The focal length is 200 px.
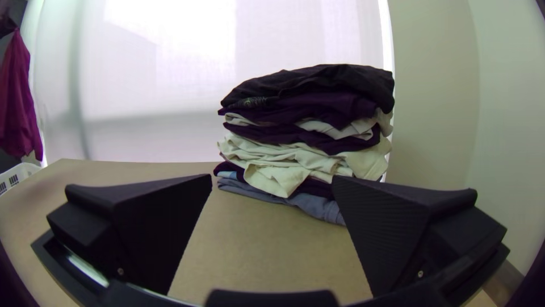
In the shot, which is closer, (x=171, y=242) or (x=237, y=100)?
(x=171, y=242)

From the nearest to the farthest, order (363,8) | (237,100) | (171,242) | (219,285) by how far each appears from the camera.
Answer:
(171,242)
(219,285)
(237,100)
(363,8)

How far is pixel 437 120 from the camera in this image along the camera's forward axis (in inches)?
16.82

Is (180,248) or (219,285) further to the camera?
(219,285)

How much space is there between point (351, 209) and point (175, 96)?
2.024 feet

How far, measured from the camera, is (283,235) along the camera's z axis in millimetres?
257

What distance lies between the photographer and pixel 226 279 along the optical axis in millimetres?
174

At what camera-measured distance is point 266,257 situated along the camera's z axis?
21.4 cm

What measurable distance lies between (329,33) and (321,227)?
22.99 inches

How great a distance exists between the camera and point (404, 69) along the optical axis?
0.553 m

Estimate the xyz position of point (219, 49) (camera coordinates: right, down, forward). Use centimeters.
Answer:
(-16.6, -25.3, 55.7)

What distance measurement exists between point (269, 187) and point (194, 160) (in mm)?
373

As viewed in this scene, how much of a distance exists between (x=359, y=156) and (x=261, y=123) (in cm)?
17.7

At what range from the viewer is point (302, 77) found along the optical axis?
0.313 metres

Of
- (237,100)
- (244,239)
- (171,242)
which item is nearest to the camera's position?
(171,242)

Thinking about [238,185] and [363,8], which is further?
[363,8]

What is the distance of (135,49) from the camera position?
0.517m

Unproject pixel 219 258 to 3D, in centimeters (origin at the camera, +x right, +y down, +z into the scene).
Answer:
(-7.0, 16.8, 20.9)

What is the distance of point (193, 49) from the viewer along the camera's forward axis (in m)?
0.546

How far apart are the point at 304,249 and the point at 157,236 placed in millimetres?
226

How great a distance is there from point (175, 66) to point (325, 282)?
2.152 ft

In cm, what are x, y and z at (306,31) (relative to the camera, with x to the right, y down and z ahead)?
(10.9, -32.3, 57.6)

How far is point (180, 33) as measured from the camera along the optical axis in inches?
20.83
